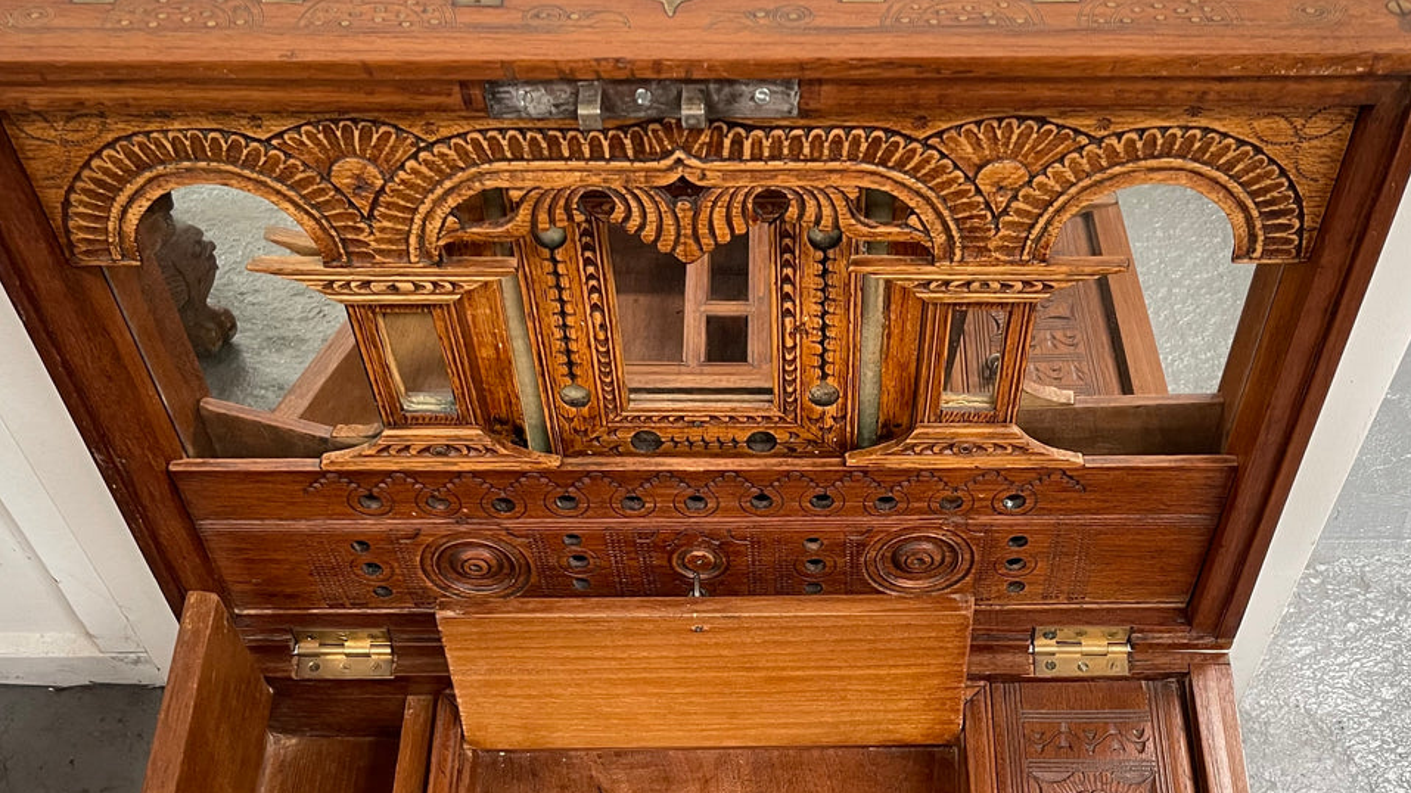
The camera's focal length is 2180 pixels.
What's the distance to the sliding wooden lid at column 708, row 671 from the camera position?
About 861 mm.

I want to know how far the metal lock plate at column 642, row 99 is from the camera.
About 668 mm.

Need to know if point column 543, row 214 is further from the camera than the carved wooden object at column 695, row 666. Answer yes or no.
No.

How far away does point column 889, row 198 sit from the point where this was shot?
About 711 mm.

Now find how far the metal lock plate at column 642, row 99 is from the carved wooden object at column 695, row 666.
About 257 mm.

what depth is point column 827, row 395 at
About 766 mm.

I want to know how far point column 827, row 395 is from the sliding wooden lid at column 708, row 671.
About 142 mm.

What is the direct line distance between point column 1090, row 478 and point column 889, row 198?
About 147 mm.

